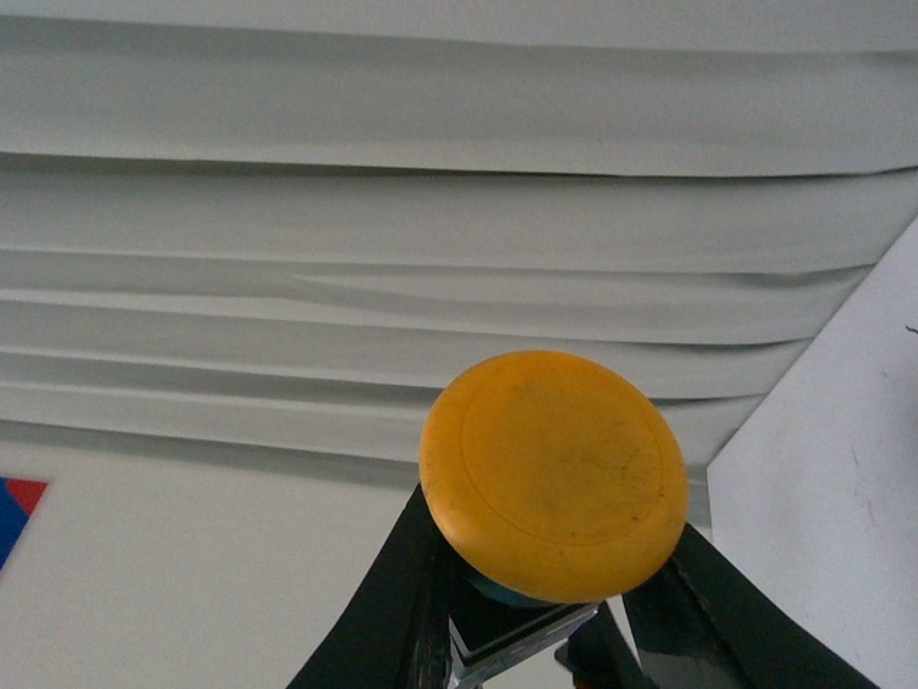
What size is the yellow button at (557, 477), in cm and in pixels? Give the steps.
Actual span ≈ 3.5 cm
Endpoints: (420, 477), (686, 477)
Apparent span = 686 − 420 = 266 px
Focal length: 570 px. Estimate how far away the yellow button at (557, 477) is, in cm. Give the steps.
Distance = focal length × actual span ÷ apparent span = 570 × 3.5 ÷ 266 = 7.5 cm
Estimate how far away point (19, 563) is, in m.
0.858
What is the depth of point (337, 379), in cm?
70.5
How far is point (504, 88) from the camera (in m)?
0.361
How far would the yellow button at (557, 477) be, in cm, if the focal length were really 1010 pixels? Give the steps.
Distance = focal length × actual span ÷ apparent span = 1010 × 3.5 ÷ 266 = 13.3 cm
